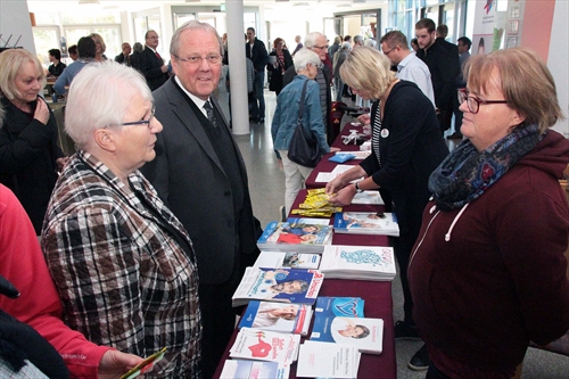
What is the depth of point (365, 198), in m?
2.506
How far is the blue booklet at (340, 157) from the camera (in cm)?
336.1
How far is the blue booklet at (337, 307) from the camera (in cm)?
147.6
